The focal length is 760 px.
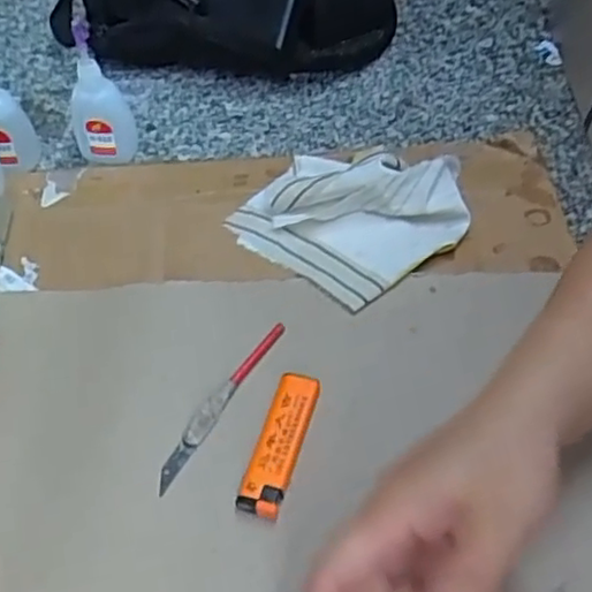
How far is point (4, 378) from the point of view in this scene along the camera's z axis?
1.452 ft

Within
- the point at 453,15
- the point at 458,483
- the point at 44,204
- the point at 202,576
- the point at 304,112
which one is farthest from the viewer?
the point at 453,15

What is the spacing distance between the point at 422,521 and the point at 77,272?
30.7 centimetres

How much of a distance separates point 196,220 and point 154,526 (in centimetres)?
21.8

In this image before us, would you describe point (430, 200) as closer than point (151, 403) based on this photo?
No

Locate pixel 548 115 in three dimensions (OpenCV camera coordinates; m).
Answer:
(0.199, -0.142, 0.599)

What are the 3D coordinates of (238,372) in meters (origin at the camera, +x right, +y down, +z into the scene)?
(-0.033, 0.045, 0.448)

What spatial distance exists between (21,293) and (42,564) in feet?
0.604

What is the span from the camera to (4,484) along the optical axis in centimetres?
40.8

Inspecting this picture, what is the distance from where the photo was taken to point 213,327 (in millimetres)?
472

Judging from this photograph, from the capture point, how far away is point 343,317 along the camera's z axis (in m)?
0.474

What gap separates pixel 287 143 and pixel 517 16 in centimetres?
26.2

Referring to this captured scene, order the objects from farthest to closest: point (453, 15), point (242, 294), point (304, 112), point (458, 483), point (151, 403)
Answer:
point (453, 15), point (304, 112), point (242, 294), point (151, 403), point (458, 483)

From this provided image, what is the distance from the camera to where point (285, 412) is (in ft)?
1.393

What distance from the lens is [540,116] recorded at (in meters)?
0.600

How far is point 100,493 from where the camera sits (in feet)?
1.345

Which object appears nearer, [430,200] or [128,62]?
[430,200]

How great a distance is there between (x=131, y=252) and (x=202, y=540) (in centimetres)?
20.4

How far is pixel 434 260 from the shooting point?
0.498m

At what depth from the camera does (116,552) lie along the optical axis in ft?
1.283

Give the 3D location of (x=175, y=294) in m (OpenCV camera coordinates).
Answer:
(-0.077, -0.001, 0.490)

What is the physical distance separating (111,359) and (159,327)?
35 millimetres

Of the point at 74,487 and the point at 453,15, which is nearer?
the point at 74,487
